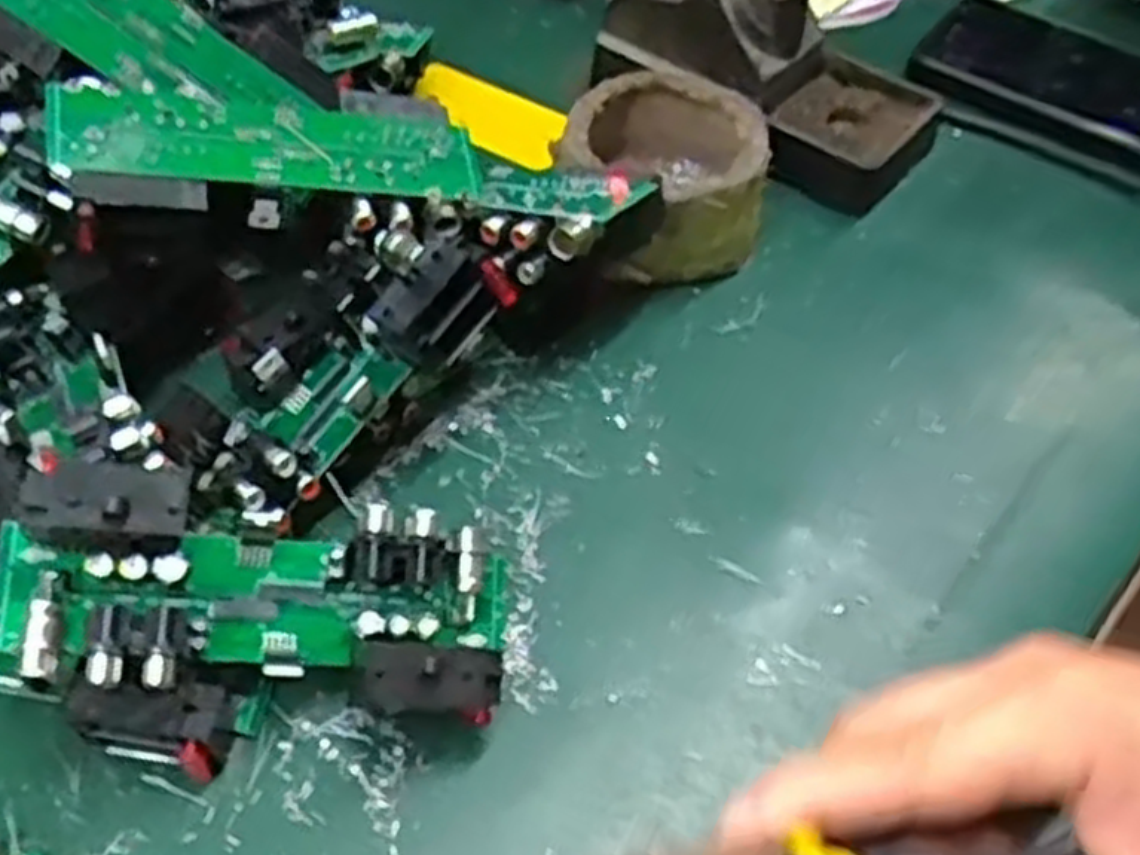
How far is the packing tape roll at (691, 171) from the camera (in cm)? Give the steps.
Opposite edges: (658, 68), (658, 288)
True size ≈ 9.2 cm
Size in pixels = 288 - 68 = 220 px
Focal length ≈ 1130 px
Distance = focal length * true size / size in pixels = 1130 * 9.2 / 220 = 47.3 cm
